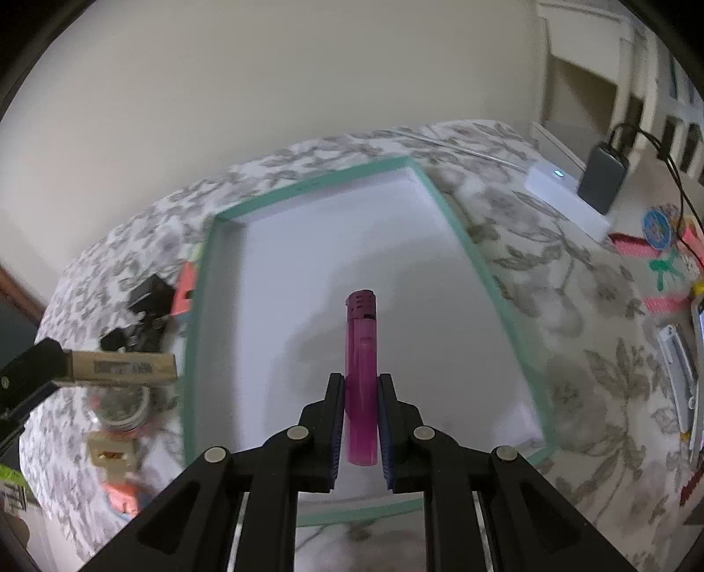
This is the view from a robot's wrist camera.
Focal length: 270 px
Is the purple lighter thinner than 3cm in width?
Yep
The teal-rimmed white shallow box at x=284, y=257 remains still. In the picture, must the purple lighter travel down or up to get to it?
Up
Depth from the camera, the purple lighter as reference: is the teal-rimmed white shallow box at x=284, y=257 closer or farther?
Farther
